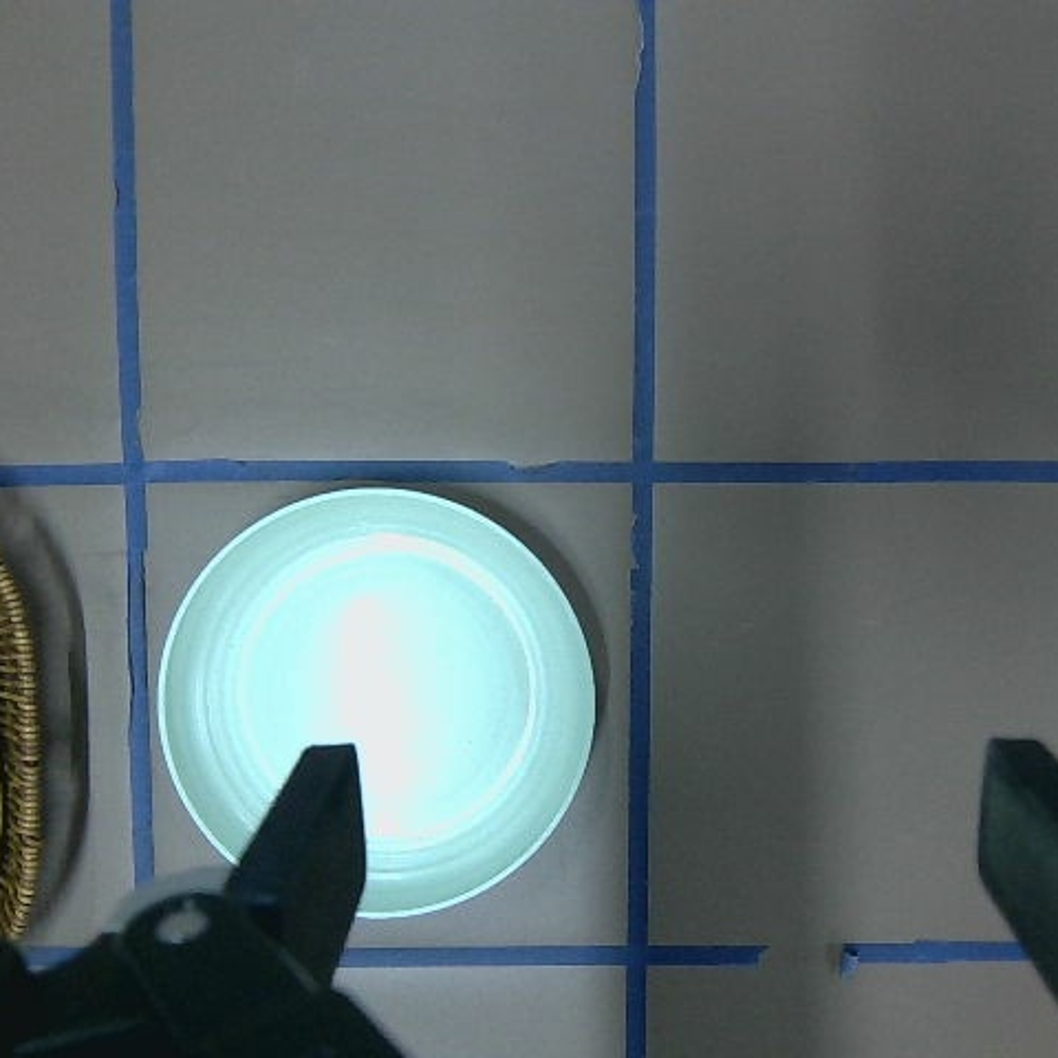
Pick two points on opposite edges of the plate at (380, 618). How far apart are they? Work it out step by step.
Physical size ≈ 19.9 cm
Opposite edges: (179, 613), (580, 780)
Size in the image = √((580 - 179)² + (780 - 613)²) = 434 px
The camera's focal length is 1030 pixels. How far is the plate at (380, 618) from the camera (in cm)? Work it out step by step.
Distance = focal length · physical size / size in the image = 1030 · 19.9 / 434 = 47.2 cm
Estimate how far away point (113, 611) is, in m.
0.487
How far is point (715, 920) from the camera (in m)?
0.505
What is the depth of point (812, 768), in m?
0.500
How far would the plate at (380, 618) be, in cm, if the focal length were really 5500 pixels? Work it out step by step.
Distance = focal length · physical size / size in the image = 5500 · 19.9 / 434 = 252.2 cm
